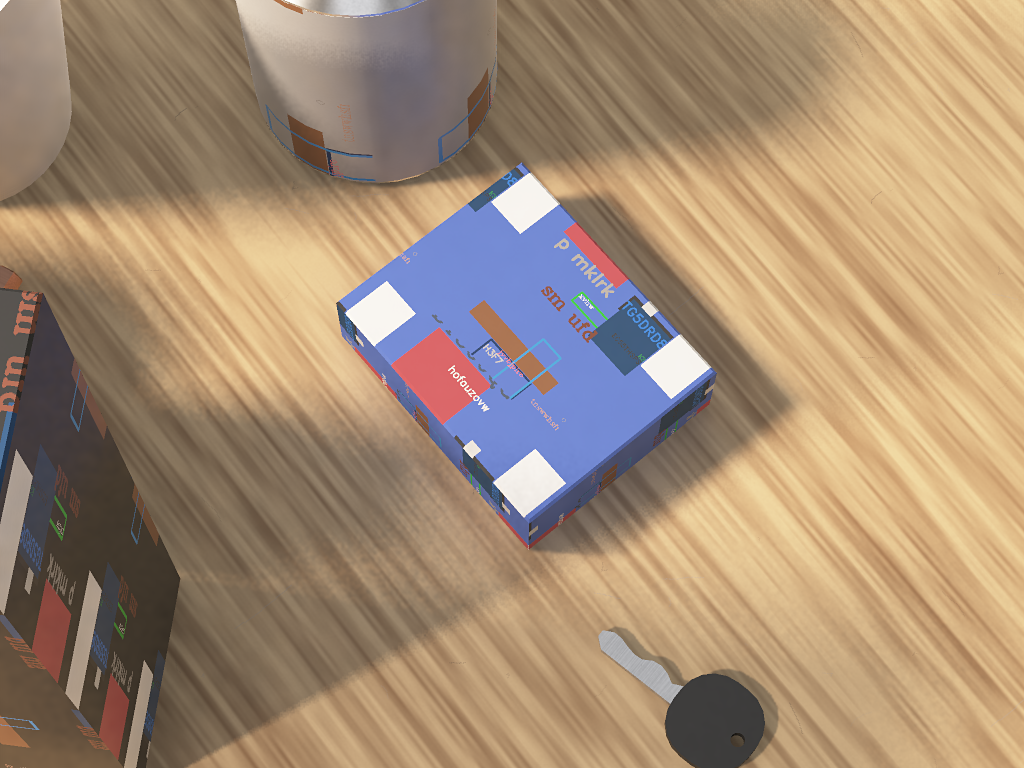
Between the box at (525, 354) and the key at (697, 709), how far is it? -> 4.3in.
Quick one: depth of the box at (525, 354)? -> 26.1in.
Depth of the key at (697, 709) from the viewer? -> 25.7in.
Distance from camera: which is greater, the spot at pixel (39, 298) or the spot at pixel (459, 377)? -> The spot at pixel (459, 377).
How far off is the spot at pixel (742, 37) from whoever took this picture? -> 28.7in.
